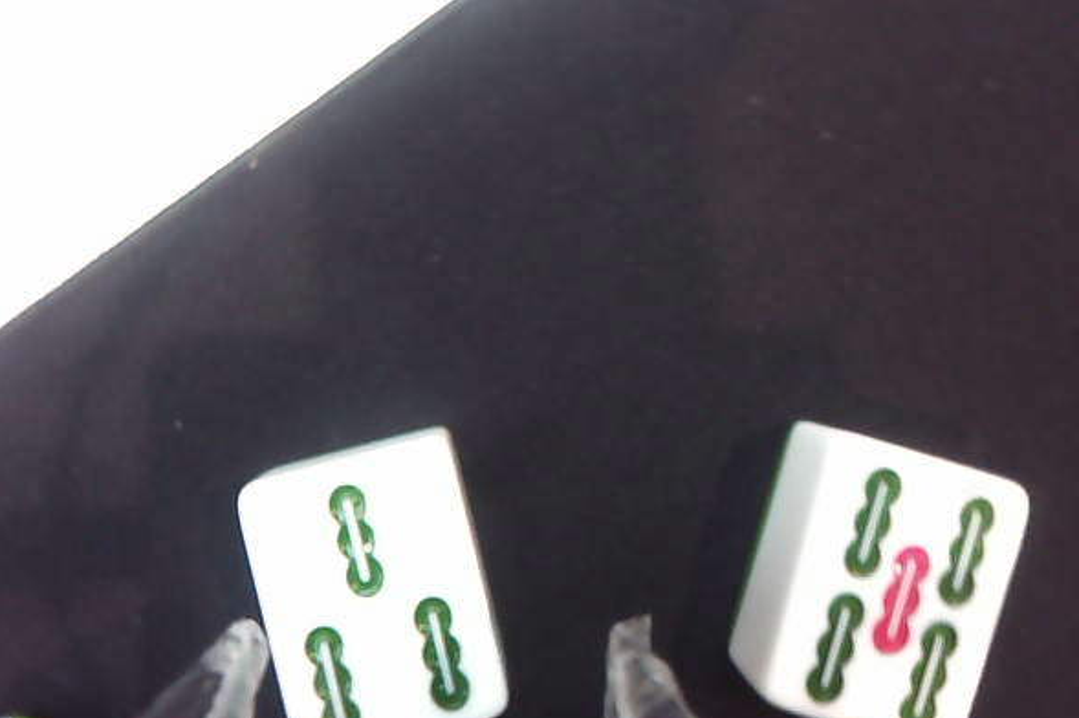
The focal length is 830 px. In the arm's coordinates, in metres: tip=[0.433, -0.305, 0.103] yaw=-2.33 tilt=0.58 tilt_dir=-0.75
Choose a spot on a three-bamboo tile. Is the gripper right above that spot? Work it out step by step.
Three-bamboo tile: at (372, 590)
Spot straight below the gripper: (446, 605)
Error right in the image ≈ -0.011 m
Error up in the image ≈ 0.002 m
Image right, in the arm's axes = (cos(yaw), sin(yaw)) = (cos(-2.33), sin(-2.33)) = (-0.688, -0.725)
Image up, in the arm's axes = (-sin(yaw), cos(yaw)) = (0.725, -0.688)
Move = error right × image right + error up × image up = -0.011 × (-0.688, -0.725) + 0.002 × (0.725, -0.688) = (0.009, 0.007) m
Target = tip + move = (0.433, -0.305) + (0.009, 0.007) = (0.442, -0.298) m
Length of the move = √(0.009² + 0.007²) = 0.011 m
Lined up (within 0.02 m)? 0.011 < 0.02, so yes
